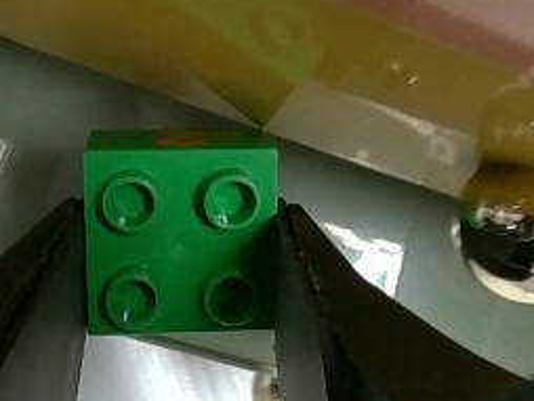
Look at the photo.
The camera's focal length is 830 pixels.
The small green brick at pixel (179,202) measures 3cm across.
